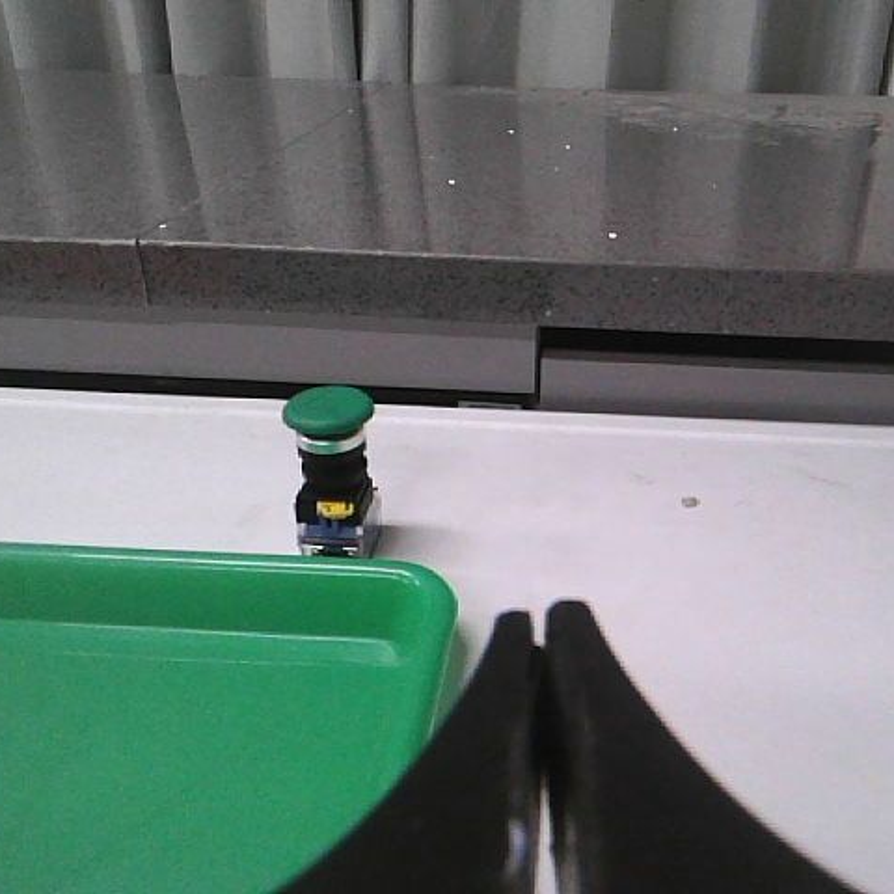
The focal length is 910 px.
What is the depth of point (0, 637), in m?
0.370
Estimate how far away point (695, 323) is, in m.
0.512
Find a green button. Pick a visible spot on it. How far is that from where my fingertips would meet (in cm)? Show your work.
Where the fingertips would meet: pixel (557, 677), depth ≈ 11.7 cm
Green button: pixel (323, 410), depth ≈ 38.6 cm
Ahead = object depth − fingertip depth = 38.6 − 11.7 = 26.9 cm
Right of the fingertips ≈ -9.2 cm
Down from the fingertips ≈ -3.8 cm
Straight-line distance = √(ahead² + right² + down²) = √(26.9² + (-9.2)² + (-3.8)²) = 28.7 cm
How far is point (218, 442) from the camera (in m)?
0.518
